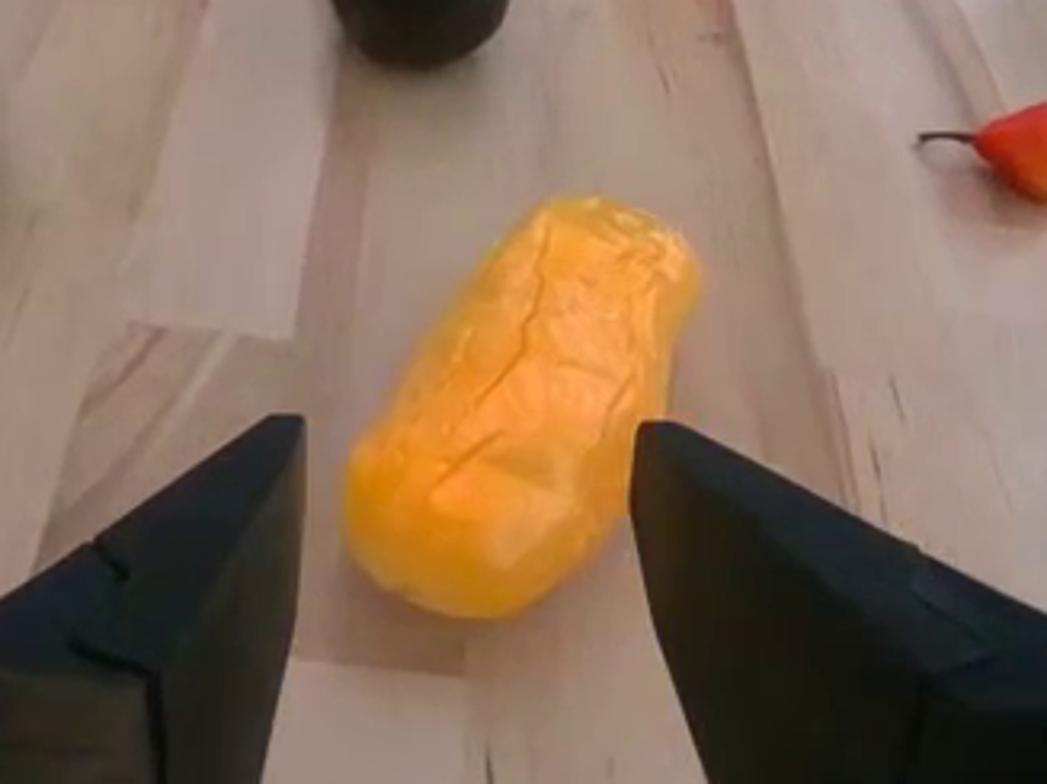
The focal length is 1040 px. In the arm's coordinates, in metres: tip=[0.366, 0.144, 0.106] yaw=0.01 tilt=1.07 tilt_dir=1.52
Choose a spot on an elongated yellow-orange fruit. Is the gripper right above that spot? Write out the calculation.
Elongated yellow-orange fruit: at (513, 401)
Where the gripper would land: (386, 779)
Gap right in the image ≈ 0.020 m
Gap up in the image ≈ 0.054 m
Image right, in the arm's axes = (cos(yaw), sin(yaw)) = (cos(0.01), sin(0.01)) = (1.000, 0.010)
Image up, in the arm's axes = (-sin(yaw), cos(yaw)) = (-0.010, 1.000)
Move = gap right × image right + gap up × image up = 0.020 × (1.000, 0.010) + 0.054 × (-0.010, 1.000) = (0.019, 0.054) m
New position = tip + move = (0.366, 0.144) + (0.019, 0.054) = (0.385, 0.198) m
Distance to move = √(0.019² + 0.054²) = 0.057 m
Lined up (within 0.02 m)? 0.057 ≥ 0.02, so no
